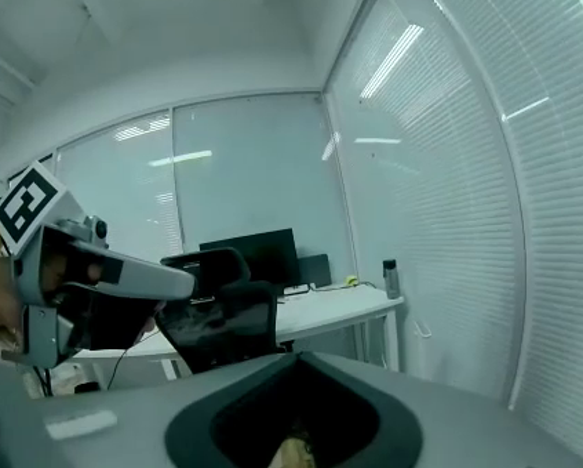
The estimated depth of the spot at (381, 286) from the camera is 121.1 centimetres.
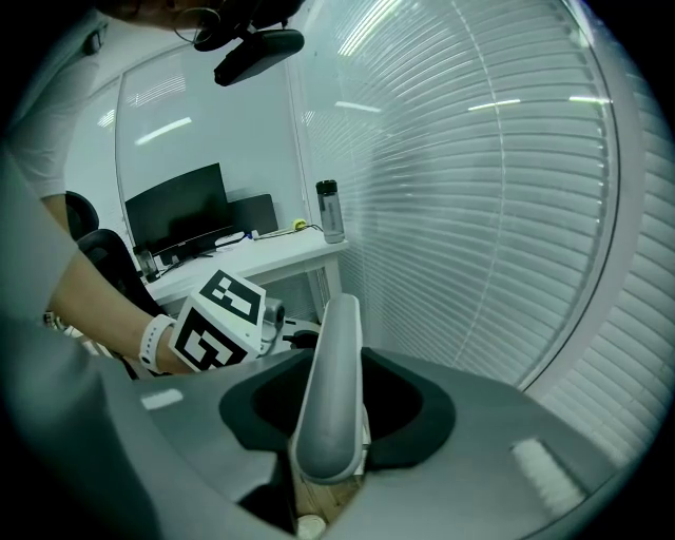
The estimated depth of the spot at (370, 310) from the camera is 66.6 centimetres.
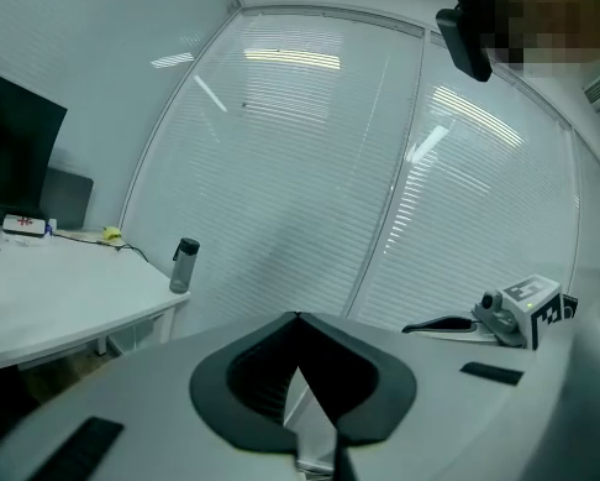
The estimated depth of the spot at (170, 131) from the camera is 72.2 centimetres.
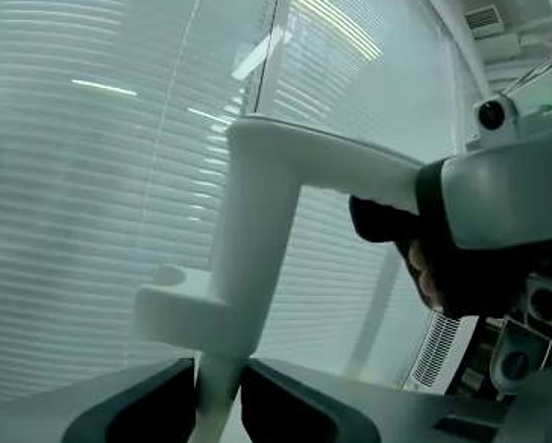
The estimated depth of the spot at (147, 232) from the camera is 33.2 centimetres.
